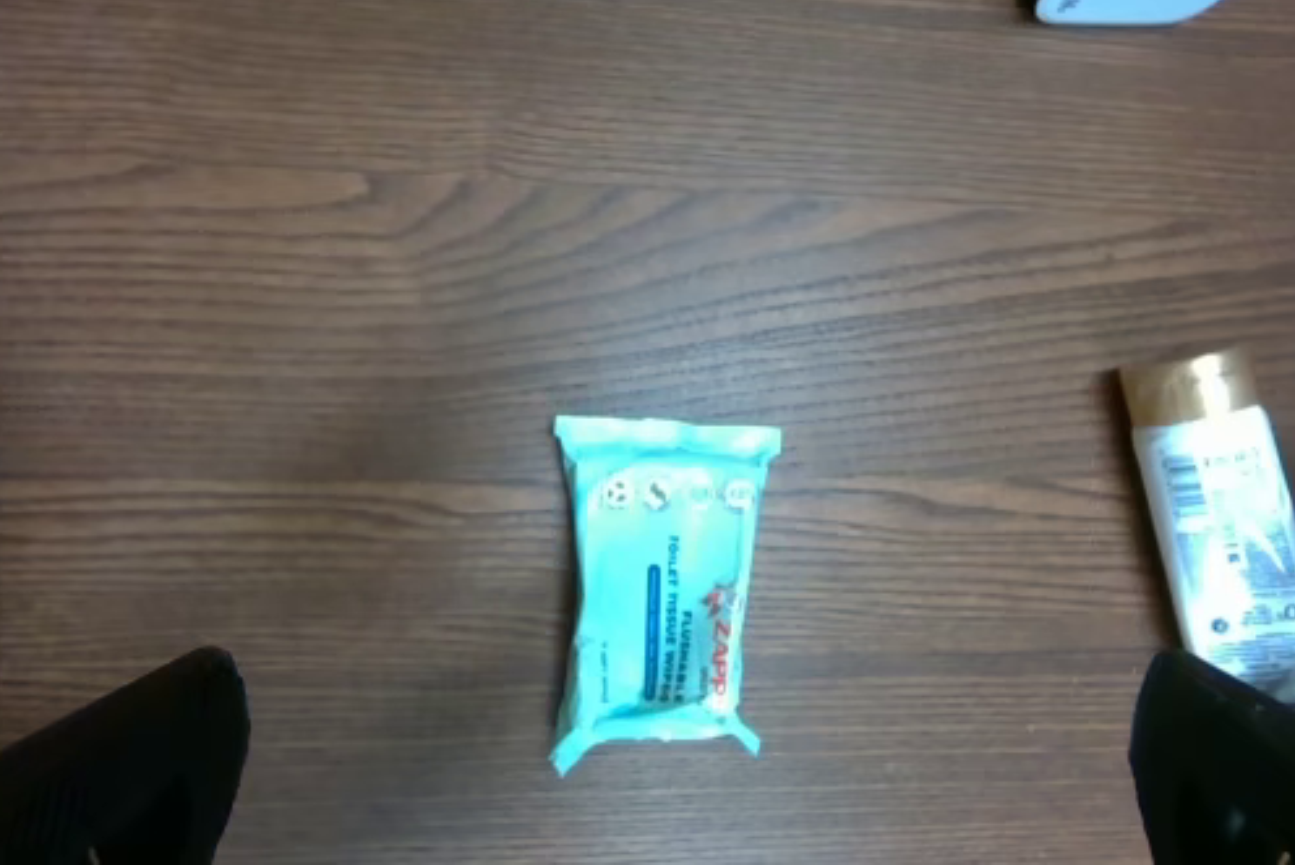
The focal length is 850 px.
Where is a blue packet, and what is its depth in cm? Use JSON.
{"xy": [661, 474], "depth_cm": 32.0}
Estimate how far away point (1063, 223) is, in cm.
38.0
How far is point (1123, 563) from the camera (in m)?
0.370
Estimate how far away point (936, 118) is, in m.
0.376
